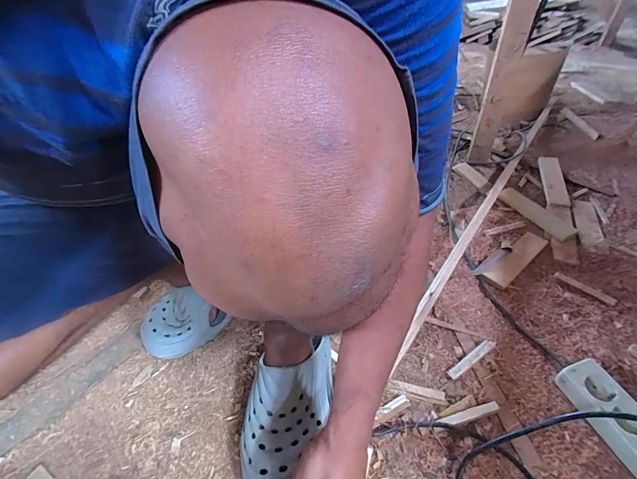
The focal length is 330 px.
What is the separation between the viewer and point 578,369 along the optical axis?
51.5 cm

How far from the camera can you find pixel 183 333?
574mm

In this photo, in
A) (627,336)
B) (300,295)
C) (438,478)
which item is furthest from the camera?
(627,336)

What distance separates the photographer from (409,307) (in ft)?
1.07

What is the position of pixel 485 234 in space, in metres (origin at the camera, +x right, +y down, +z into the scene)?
(0.406, -0.012, 0.811)

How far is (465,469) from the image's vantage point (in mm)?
450

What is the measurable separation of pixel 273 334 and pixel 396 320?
0.22 m

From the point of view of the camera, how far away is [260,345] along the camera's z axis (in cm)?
59.7

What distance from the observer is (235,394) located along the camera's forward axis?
532 mm

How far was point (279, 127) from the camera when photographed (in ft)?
0.36

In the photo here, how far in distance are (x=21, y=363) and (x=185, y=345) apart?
0.22m

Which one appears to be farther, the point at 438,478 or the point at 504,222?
the point at 504,222

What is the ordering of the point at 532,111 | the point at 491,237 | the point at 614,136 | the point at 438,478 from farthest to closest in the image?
the point at 532,111 > the point at 614,136 > the point at 491,237 > the point at 438,478

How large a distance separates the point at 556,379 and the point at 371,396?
0.38m

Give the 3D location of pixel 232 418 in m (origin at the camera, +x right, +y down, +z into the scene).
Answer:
(-0.130, 0.270, 0.502)

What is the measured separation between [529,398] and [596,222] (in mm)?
590

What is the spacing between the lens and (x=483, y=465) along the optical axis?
456mm

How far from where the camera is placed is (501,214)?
869 millimetres

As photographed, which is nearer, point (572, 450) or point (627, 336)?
point (572, 450)

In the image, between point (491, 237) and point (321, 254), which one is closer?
point (321, 254)

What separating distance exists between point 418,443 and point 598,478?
228 millimetres

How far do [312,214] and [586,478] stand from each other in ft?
1.88

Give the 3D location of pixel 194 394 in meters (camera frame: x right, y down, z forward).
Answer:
(-0.200, 0.248, 0.533)
